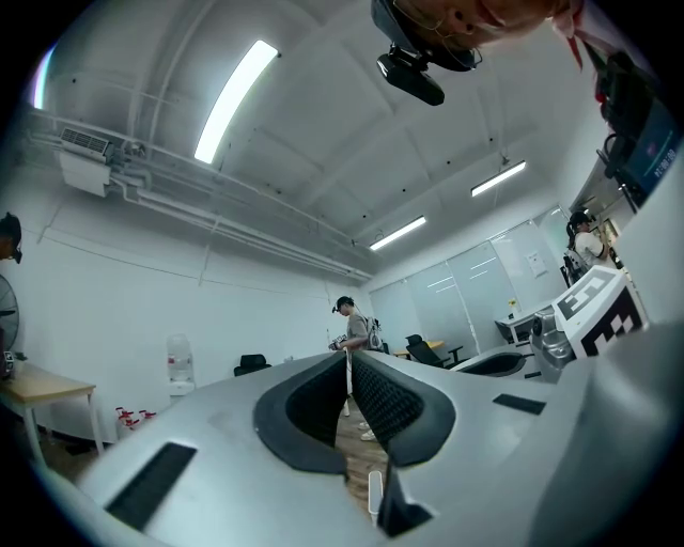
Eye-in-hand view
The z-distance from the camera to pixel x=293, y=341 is 244 centimeters.
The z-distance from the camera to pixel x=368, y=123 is 181 centimeters.
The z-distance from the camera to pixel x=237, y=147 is 161 centimeters.
